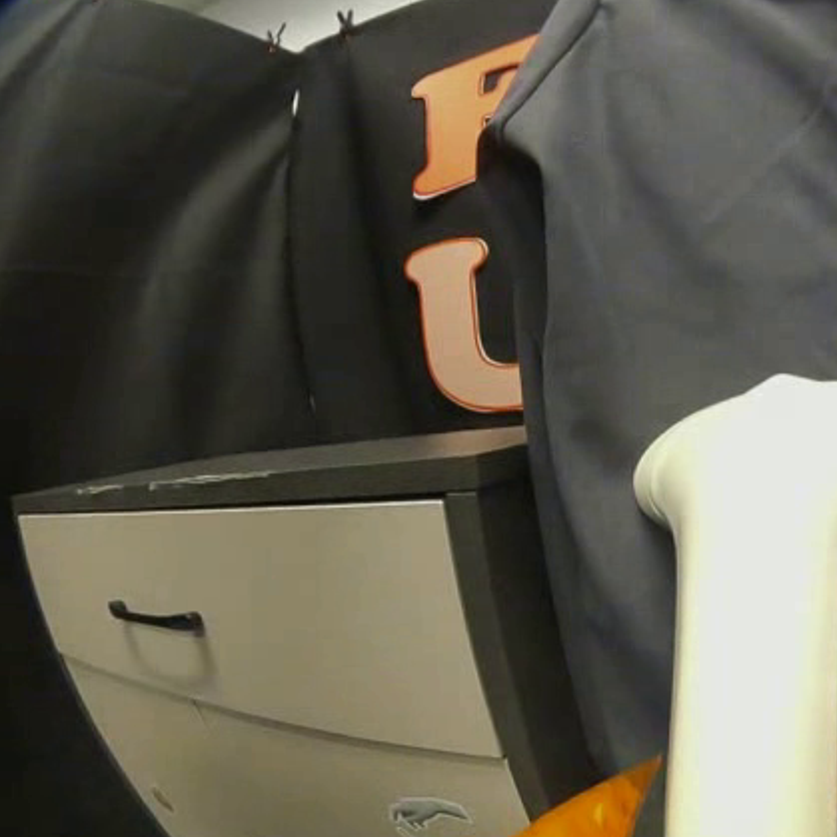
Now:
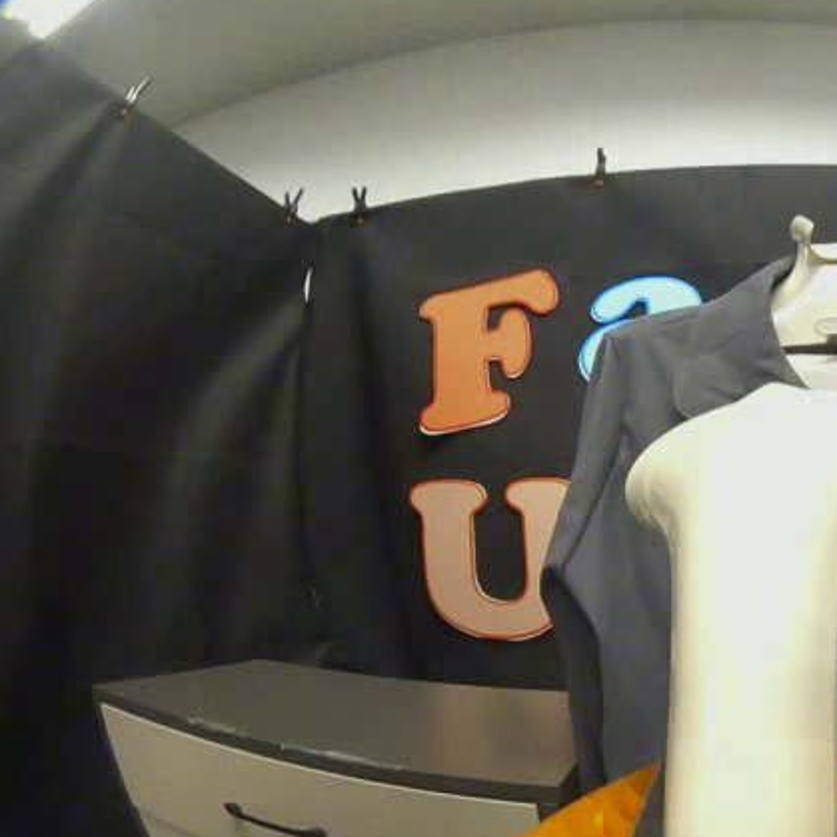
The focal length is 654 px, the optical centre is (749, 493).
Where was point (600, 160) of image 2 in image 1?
out of view
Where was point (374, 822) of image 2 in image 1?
[254, 582]
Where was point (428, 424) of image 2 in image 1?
[421, 189]
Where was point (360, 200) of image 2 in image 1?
[346, 21]
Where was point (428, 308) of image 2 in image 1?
[420, 88]
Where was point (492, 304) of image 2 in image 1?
[488, 71]
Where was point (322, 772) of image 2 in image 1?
[190, 511]
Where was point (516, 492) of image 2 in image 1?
hidden
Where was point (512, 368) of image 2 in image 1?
hidden
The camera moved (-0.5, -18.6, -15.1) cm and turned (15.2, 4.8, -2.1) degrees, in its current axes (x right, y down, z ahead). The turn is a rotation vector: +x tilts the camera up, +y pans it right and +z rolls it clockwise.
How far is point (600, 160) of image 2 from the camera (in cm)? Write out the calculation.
In image 1: out of view, so can't triangulate
Estimated depth ≈ 120.4 cm
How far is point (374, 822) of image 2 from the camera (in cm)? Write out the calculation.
In image 1: (254, 582)
Lens distortion: too large to triangulate
Estimated depth ≈ 39.2 cm
